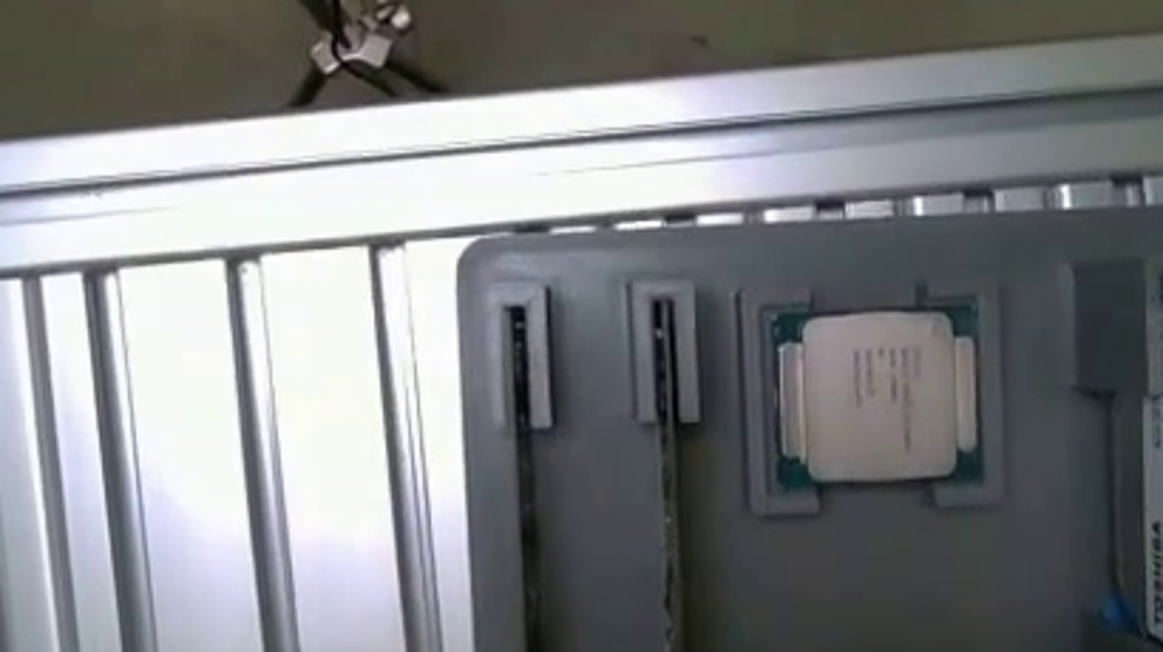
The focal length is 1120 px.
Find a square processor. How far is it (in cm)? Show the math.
Position in the image: (875, 386)
Edges: (778, 400), (974, 393)
Size in the image = √((974 - 778)² + (400 - 393)²) = 196 px
Physical size ≈ 4.9 cm
Distance = focal length · physical size / size in the image = 1120 · 4.9 / 196 = 28.0 cm
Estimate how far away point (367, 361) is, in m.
0.30
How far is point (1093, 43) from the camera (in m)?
0.29
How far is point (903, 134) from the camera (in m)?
0.30
